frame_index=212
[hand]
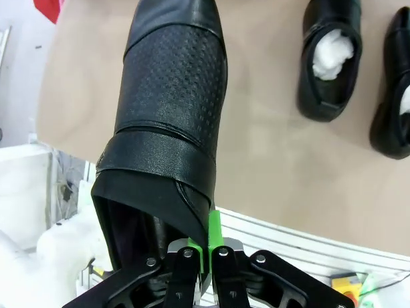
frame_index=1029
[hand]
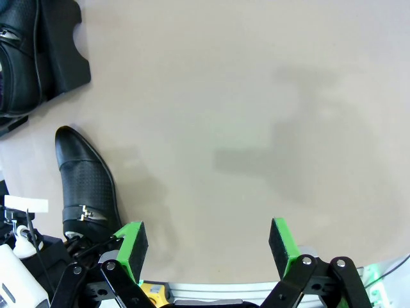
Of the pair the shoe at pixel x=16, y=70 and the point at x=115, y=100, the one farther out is the point at x=115, y=100.
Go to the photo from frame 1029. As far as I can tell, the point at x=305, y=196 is 29 cm from the camera.
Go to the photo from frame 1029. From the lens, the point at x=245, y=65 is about 28 cm away.
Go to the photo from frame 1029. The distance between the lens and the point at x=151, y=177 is 35 cm.
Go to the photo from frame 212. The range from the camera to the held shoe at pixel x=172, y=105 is 12 cm.
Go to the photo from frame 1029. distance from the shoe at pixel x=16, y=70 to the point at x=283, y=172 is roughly 38 cm
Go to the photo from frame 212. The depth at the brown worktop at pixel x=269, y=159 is 38 cm.
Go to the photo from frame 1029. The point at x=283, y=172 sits 29 cm from the camera.
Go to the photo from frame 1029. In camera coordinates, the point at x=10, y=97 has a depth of 22 cm.
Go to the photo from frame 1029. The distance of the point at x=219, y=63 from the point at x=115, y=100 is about 17 cm.
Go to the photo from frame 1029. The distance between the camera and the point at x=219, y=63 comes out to 28 cm.
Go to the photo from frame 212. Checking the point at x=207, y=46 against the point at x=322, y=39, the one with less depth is the point at x=207, y=46.
